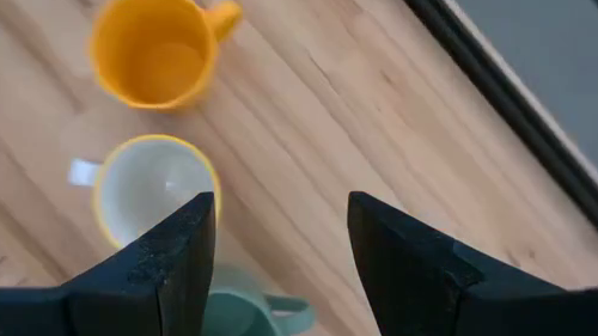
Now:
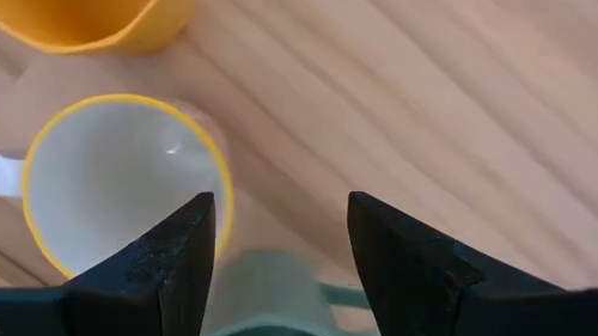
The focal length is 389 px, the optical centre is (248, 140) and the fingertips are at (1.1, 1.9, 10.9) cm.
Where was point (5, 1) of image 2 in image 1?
[108, 73]
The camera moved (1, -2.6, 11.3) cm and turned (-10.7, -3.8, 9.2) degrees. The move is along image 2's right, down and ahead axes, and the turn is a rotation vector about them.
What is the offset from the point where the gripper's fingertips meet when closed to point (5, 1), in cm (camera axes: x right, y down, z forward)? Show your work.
Same point in image 1: (108, 73)
Lens distortion: small
Without the rotation = (108, 73) rotated by (10.7, 3.8, -9.2) degrees = (116, 20)
Disparity in x = 116 - 5 = 111 px
Pixels from centre = 116 - 248 = -132 px
Depth = (focal length * move right - pixels from centre * move ahead) / disparity = (389 * 1 - (-132) * 11.3) / 111 = (389 - (-1491.6)) / 111 = 1880.6 / 111 = 16.9 cm
Right of the camera: about -10.7 cm
Down from the camera: about -6.1 cm
Offset = (right, down, depth) - fingertips = (-10.7, -6.1, 16.9) - (1.1, 1.9, 10.9) = (-11.8, -8.0, 6.0) cm
Between the fingers? no
